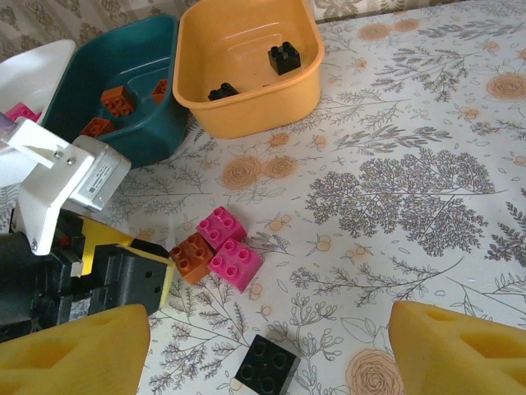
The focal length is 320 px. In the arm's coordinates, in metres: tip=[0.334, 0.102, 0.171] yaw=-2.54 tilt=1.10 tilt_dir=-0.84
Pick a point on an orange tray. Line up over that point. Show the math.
Orange tray: at (247, 115)
Spot straight below the gripper: (326, 386)
Offset right in the image ≈ -0.045 m
Offset up in the image ≈ 0.242 m
Image right, in the arm's axes = (cos(yaw), sin(yaw)) = (cos(-2.54), sin(-2.54)) = (-0.824, -0.566)
Image up, in the arm's axes = (-sin(yaw), cos(yaw)) = (0.566, -0.824)
Move = offset right × image right + offset up × image up = -0.045 × (-0.824, -0.566) + 0.242 × (0.566, -0.824) = (0.174, -0.174) m
Target = tip + move = (0.334, 0.102) + (0.174, -0.174) = (0.508, -0.072) m
Distance to move = √(0.174² + (-0.174)²) = 0.246 m
Lined up before the move (within 0.02 m)? 0.246 ≥ 0.02, so no
